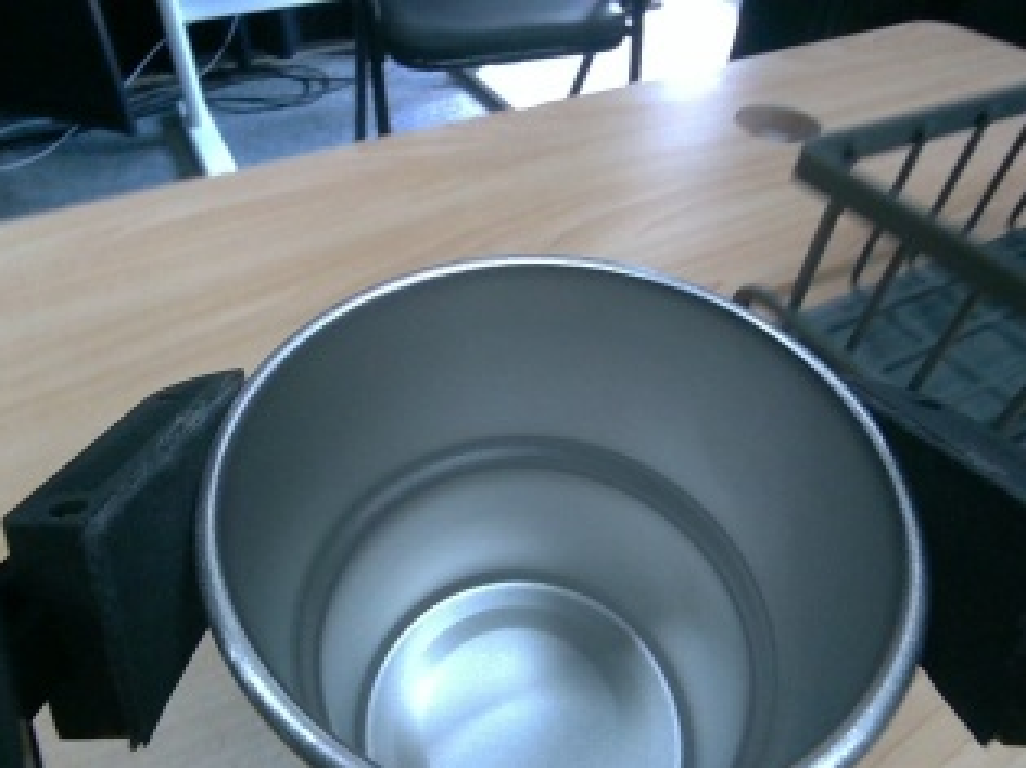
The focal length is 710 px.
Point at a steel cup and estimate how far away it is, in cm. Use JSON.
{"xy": [558, 538], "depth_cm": 11.6}
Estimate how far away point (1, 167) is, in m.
1.55
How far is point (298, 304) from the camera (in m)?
0.29
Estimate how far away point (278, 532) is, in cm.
8.6
